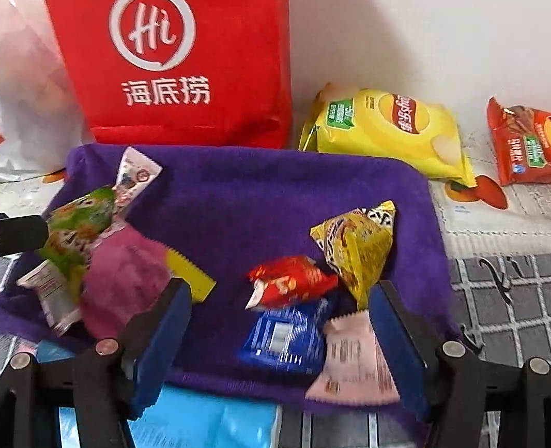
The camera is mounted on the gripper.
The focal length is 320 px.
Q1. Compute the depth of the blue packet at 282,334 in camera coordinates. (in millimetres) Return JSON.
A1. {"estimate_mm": 193}

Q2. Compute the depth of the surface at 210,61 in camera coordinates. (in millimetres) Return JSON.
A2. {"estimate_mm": 241}

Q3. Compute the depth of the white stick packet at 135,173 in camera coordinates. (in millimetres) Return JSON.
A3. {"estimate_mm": 280}

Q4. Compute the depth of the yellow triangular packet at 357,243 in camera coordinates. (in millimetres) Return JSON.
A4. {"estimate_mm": 189}

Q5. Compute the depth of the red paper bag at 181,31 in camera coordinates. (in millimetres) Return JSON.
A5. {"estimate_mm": 221}

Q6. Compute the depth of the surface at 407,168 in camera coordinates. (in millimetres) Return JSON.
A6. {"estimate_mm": 270}

